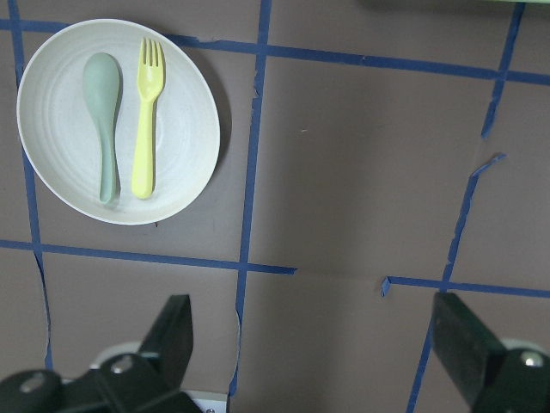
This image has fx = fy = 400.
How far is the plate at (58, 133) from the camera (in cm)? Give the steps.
Real size ≈ 19.8 cm
Edge pixels: (51, 189), (185, 55)
Size in the image = √((185 − 51)² + (189 − 55)²) = 190 px
Depth = focal length × real size ÷ size in the image = 400 × 19.8 ÷ 190 = 41.7 cm
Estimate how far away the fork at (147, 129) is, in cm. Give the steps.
Real size ≈ 15.8 cm
Edge pixels: (144, 198), (152, 41)
Size in the image = √((152 − 144)² + (198 − 41)²) = 157 px
Depth = focal length × real size ÷ size in the image = 400 × 15.8 ÷ 157 = 40.3 cm
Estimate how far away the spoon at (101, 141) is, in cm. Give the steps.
Real size ≈ 15.3 cm
Edge pixels: (101, 52), (101, 201)
Size in the image = 201 − 52 = 149 px
Depth = focal length × real size ÷ size in the image = 400 × 15.3 ÷ 149 = 41.1 cm
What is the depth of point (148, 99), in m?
0.401
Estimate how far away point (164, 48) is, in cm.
38.3
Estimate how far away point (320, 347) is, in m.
0.505
